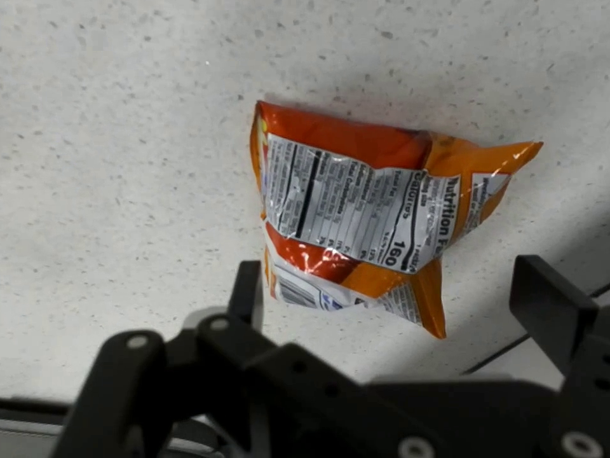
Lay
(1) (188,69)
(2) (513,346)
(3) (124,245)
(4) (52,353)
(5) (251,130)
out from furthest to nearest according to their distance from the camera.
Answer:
(2) (513,346) → (4) (52,353) → (3) (124,245) → (5) (251,130) → (1) (188,69)

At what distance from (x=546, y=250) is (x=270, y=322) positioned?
18.0 centimetres

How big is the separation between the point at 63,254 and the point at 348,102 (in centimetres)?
17.9

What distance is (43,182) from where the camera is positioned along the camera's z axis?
8.59 inches

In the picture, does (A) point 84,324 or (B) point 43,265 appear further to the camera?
(A) point 84,324

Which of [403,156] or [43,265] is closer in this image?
[403,156]

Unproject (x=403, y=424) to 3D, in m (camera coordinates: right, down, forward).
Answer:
(0.016, 0.031, 0.074)

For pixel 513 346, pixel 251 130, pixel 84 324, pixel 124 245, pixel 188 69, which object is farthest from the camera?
pixel 513 346

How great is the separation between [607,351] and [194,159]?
0.566ft

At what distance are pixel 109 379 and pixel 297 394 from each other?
0.129 feet

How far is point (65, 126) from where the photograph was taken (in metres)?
0.196

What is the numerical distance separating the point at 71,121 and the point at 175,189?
5.4cm

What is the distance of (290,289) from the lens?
0.229m

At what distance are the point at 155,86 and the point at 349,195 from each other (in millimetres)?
89

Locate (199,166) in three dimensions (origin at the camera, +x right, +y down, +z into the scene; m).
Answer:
(-0.049, -0.029, 0.216)

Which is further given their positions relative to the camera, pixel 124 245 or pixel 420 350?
pixel 420 350

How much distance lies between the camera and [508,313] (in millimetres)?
325

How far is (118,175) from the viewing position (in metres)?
0.217

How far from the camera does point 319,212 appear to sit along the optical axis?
0.642 ft

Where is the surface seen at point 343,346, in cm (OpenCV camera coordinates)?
(2.9, 8.9, 35.2)

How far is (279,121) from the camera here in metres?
0.183

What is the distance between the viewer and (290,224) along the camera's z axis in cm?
20.1

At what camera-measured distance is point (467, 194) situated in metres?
0.176
